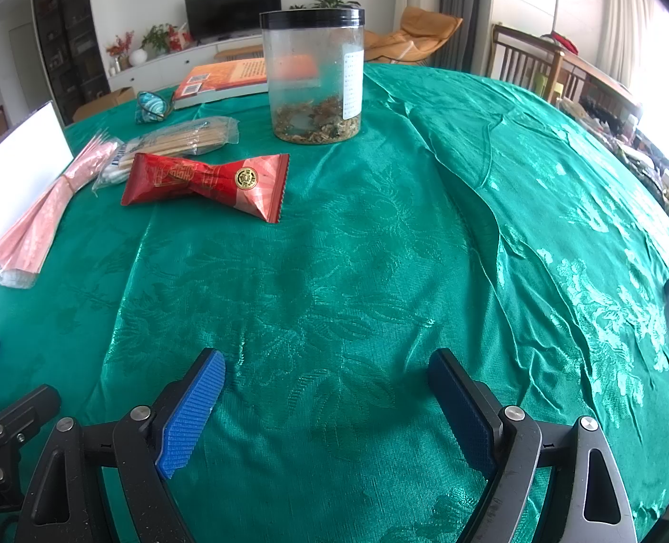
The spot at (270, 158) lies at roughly 16.7 centimeters from the camera.
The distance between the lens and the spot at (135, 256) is 15.4 centimeters.
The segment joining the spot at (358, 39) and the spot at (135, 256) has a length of 22.4 centimeters.
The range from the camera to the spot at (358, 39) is 17.5 centimeters.
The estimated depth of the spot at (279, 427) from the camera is 10.1 centimeters.
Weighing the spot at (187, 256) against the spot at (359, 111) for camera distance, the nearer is the spot at (187, 256).
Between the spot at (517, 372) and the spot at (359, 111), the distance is 23.2 centimeters.
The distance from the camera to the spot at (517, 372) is 11.1 centimeters.
